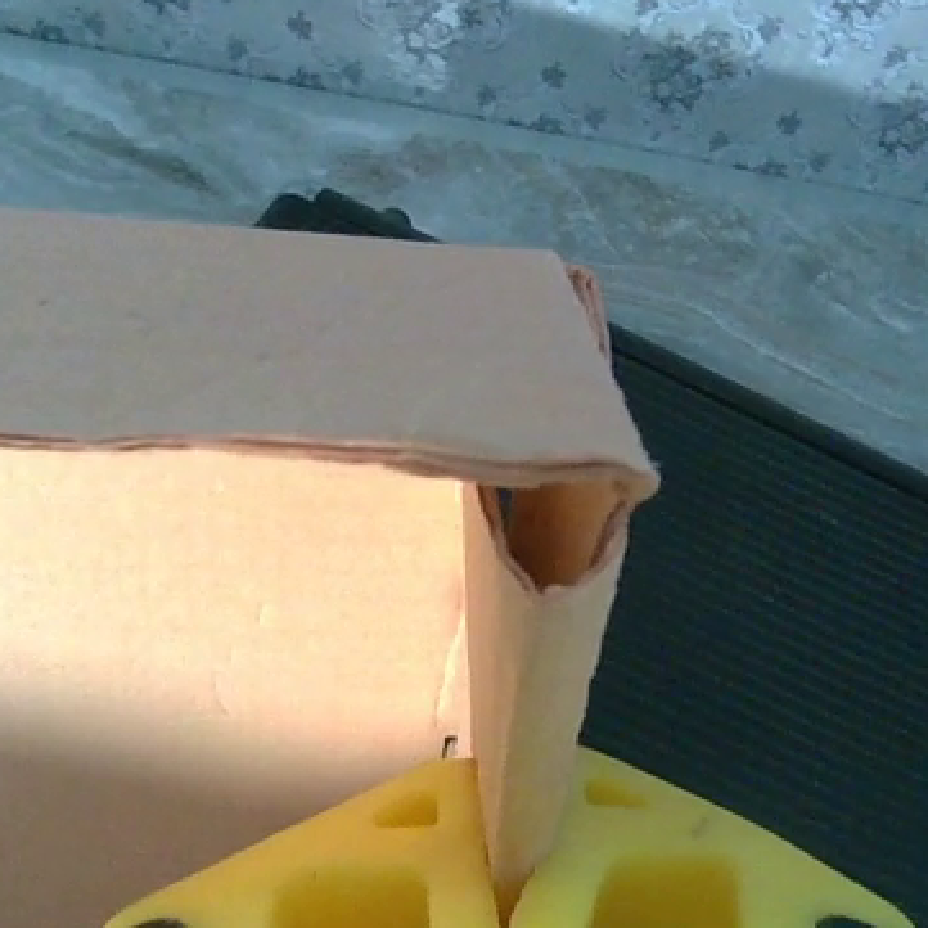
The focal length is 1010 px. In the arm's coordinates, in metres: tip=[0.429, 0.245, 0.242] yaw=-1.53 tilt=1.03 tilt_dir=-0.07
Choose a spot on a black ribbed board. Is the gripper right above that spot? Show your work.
Black ribbed board: at (849, 659)
Where the gripper would land: (500, 810)
Gap right in the picture ~ 0.129 m
Gap up in the picture ~ 0.077 m
Picture right, in the arm's axes = (cos(yaw), sin(yaw)) = (cos(-1.53), sin(-1.53)) = (0.041, -0.999)
Picture up, in the arm's axes = (-sin(yaw), cos(yaw)) = (0.999, 0.041)
Move = gap right * picture right + gap up * picture up = 0.129 * (0.041, -0.999) + 0.077 * (0.999, 0.041) = (0.082, -0.126) m
New position = tip + move = (0.429, 0.245) + (0.082, -0.126) = (0.511, 0.119) m
Length of the move = sqrt(0.082**2 + (-0.126)**2) = 0.150 m
Lined up (within 0.02 m)? 0.150 >= 0.02, so no
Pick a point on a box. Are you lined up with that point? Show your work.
Box: at (93, 543)
Where the gripper would land: (500, 810)
Gap right in the picture ~ -0.045 m
Gap up in the picture ~ 0.032 m
Picture right, in the arm's axes = (cos(yaw), sin(yaw)) = (cos(-1.53), sin(-1.53)) = (0.041, -0.999)
Picture up, in the arm's axes = (-sin(yaw), cos(yaw)) = (0.999, 0.041)
Move = gap right * picture right + gap up * picture up = -0.045 * (0.041, -0.999) + 0.032 * (0.999, 0.041) = (0.030, 0.046) m
New position = tip + move = (0.429, 0.245) + (0.030, 0.046) = (0.459, 0.291) m
Length of the move = sqrt(0.030**2 + 0.046**2) = 0.055 m
Lined up (within 0.02 m)? 0.055 >= 0.02, so no
